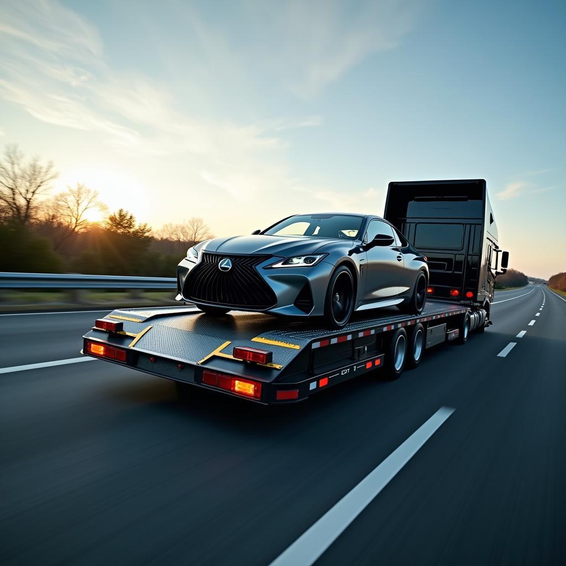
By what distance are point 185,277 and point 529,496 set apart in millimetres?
3729

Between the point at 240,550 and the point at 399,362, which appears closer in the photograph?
the point at 240,550

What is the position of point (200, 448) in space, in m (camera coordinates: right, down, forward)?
(-0.63, 1.27, 3.66)

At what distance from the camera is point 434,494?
10.6 ft

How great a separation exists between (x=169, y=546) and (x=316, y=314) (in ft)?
9.19

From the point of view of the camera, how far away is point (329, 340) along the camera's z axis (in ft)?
15.0

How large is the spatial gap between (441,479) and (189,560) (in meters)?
1.99

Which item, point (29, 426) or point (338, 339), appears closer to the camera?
point (29, 426)

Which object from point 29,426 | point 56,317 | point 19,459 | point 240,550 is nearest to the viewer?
point 240,550

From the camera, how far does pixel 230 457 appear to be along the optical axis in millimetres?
3561

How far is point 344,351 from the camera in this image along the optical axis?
504cm

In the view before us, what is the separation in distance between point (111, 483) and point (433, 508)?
2.04 m

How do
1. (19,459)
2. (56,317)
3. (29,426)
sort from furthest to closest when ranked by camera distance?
1. (56,317)
2. (29,426)
3. (19,459)

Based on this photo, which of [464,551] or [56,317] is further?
[56,317]

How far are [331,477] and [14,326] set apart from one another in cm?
683

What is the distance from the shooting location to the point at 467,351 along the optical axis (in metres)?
9.72

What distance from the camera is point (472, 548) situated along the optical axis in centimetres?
263

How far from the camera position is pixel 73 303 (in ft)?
38.5

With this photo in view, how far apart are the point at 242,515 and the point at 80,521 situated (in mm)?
882

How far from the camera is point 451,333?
9.57 m

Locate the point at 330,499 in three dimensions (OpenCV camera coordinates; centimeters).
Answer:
(30, 138, 305)

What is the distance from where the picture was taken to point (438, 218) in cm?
1119

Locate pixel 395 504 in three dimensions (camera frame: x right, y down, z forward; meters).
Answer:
(0.71, 1.41, 3.03)
